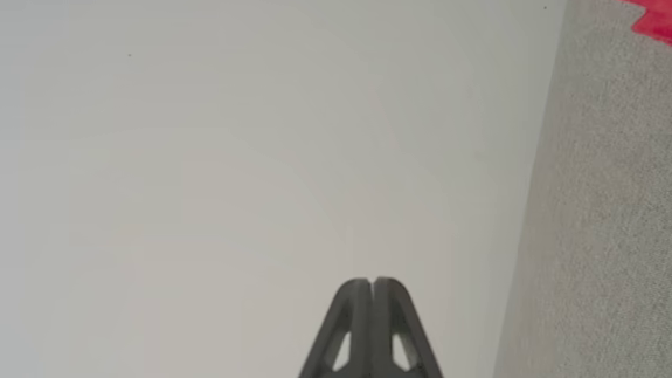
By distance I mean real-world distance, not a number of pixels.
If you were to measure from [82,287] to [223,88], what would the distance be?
0.291m

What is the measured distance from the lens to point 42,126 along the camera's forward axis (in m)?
0.598

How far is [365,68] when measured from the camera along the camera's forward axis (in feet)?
1.867

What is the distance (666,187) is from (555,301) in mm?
141

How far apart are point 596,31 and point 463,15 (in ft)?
0.893

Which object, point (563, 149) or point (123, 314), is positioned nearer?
point (563, 149)

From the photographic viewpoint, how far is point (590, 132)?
0.956 ft

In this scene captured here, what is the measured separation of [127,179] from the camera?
623 mm

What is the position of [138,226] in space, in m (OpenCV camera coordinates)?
(-0.213, 0.042, 0.642)

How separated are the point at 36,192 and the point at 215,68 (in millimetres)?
239

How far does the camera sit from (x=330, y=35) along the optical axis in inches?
22.01

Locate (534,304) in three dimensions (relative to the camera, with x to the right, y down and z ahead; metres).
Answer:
(0.134, 0.078, 0.382)

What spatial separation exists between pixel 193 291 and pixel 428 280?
26.3 cm

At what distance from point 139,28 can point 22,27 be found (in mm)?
109

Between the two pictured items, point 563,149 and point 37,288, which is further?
point 37,288

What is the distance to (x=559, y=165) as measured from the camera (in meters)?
0.339

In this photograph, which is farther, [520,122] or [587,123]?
[520,122]

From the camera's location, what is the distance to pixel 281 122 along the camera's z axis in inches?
22.95

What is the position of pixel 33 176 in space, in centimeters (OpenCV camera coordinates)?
(-31.4, -1.3, 61.9)

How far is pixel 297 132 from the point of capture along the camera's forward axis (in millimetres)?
585

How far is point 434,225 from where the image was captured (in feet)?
2.018
